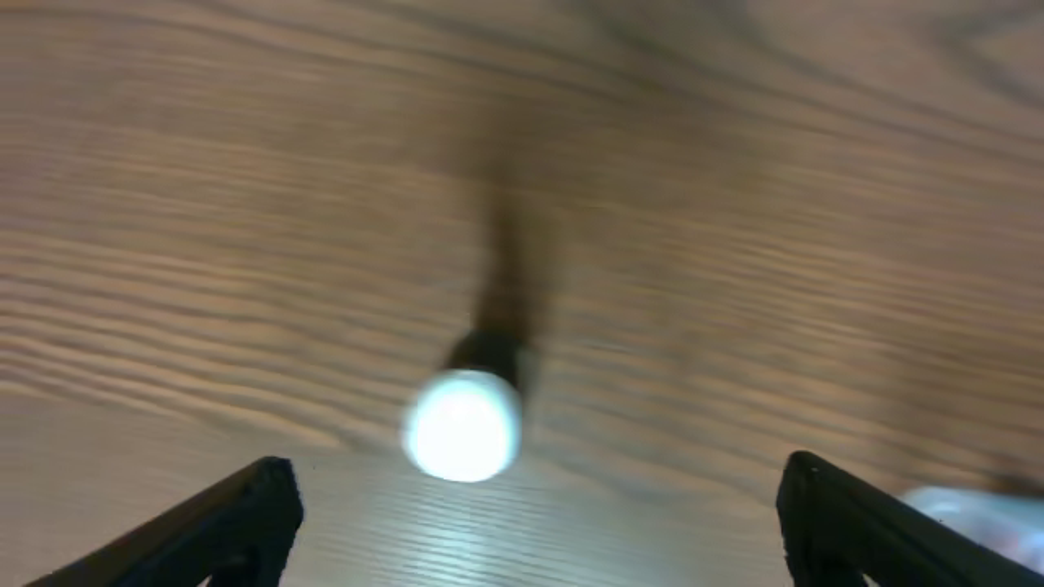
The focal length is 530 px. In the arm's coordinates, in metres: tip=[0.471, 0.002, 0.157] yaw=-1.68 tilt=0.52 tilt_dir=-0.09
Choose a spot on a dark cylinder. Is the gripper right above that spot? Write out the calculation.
Dark cylinder: pixel (465, 419)
Where the gripper would land: (525, 422)
Gap right in the image ≈ -0.016 m
Gap up in the image ≈ 0.002 m
Image right, in the arm's axes = (cos(yaw), sin(yaw)) = (cos(-1.68), sin(-1.68)) = (-0.109, -0.994)
Image up, in the arm's axes = (-sin(yaw), cos(yaw)) = (0.994, -0.109)
Move = gap right × image right + gap up × image up = -0.016 × (-0.109, -0.994) + 0.002 × (0.994, -0.109) = (0.004, 0.016) m
Target = tip + move = (0.471, 0.002) + (0.004, 0.016) = (0.475, 0.018) m
Distance to move = √(0.004² + 0.016²) = 0.016 m
Lined up (within 0.02 m)? 0.016 < 0.02, so yes
